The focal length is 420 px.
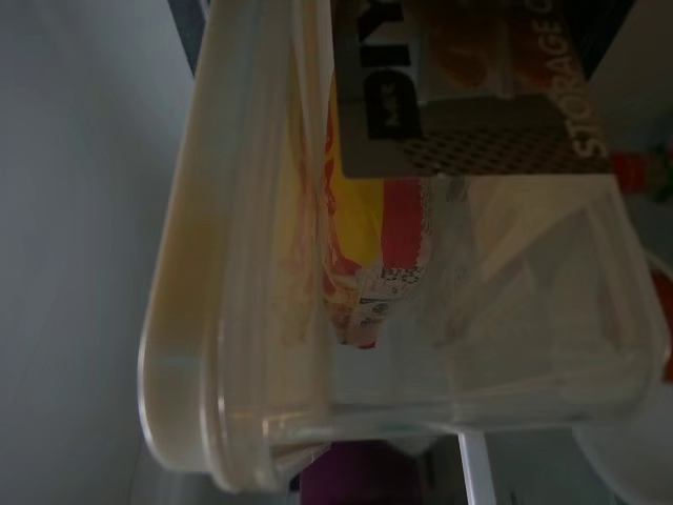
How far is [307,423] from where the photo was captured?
0.232ft

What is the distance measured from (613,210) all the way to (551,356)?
0.079 feet

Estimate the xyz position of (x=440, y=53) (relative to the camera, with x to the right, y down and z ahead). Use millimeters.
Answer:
(15, -30, 61)

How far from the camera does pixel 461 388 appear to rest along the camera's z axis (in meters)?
0.072

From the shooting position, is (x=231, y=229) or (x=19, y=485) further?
(x=19, y=485)

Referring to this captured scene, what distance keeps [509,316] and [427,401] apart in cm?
2.1

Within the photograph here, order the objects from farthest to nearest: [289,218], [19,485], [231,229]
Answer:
[19,485] → [289,218] → [231,229]

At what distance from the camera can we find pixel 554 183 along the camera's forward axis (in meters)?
0.062

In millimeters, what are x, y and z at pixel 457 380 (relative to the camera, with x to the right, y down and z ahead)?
(23, 23, 78)

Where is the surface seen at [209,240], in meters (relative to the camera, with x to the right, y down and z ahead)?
(-0.015, -0.002, 0.048)

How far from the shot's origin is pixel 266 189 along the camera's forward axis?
59 mm

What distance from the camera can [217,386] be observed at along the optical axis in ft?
0.149

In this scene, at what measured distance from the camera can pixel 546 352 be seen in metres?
0.061

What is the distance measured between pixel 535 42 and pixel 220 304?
5.8cm

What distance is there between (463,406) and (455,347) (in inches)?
0.73

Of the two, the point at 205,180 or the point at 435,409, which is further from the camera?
the point at 435,409

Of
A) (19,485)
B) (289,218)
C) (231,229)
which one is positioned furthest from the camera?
(19,485)

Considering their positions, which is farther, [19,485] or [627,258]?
[19,485]

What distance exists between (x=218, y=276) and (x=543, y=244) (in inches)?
2.13

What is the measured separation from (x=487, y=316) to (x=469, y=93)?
41 mm

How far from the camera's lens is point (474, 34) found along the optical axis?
0.061 metres

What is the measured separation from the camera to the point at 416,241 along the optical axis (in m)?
0.071

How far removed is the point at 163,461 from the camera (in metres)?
0.049
